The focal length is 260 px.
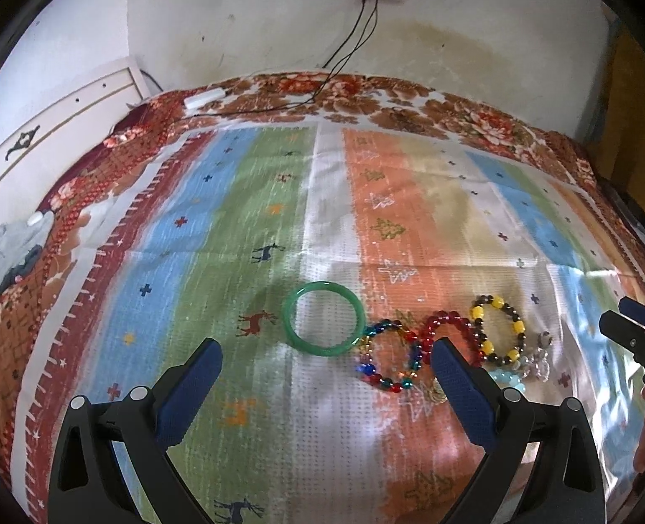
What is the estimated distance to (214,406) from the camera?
16.5 cm

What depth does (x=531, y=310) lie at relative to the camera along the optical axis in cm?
23.9

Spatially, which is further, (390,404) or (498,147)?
(498,147)

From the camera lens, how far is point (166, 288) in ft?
0.787

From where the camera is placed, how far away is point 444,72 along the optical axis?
2.285 feet

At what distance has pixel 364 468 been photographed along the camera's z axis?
5.55 inches

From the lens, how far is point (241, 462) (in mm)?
136

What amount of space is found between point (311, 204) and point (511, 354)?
31.1cm

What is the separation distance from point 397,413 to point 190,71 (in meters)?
1.195

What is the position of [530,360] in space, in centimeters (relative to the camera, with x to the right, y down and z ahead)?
(22.5, 10.5, 19.5)

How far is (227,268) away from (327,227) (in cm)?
13.0

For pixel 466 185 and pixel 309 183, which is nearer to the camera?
pixel 309 183

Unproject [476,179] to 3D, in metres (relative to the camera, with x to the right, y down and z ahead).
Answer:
(0.317, -0.173, 0.444)

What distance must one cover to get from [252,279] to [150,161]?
1.403ft

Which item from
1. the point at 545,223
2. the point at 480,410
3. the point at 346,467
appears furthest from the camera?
the point at 545,223

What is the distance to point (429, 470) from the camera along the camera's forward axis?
0.138 m

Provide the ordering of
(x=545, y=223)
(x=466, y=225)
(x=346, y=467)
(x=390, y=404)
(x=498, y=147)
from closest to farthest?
(x=346, y=467), (x=390, y=404), (x=466, y=225), (x=545, y=223), (x=498, y=147)

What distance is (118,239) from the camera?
28.7 centimetres

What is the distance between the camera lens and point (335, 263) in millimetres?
277

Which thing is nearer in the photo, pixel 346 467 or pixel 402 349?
pixel 346 467

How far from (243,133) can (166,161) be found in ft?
0.610

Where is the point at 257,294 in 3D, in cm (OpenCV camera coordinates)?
(-6.3, 3.2, 24.3)

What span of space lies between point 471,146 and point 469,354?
0.637 m
